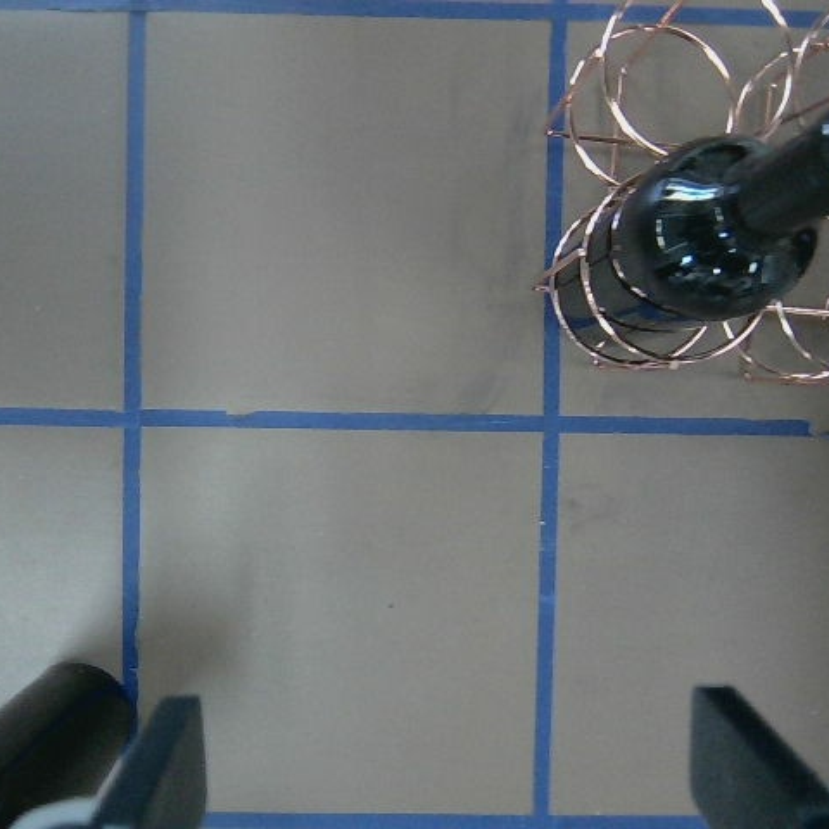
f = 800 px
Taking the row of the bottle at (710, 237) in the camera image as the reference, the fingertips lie below it.
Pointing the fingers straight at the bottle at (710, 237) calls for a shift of 107 millimeters to the right and 107 millimeters up.
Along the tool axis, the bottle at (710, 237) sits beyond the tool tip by 144 millimeters.
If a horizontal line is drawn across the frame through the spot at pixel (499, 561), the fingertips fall below it.
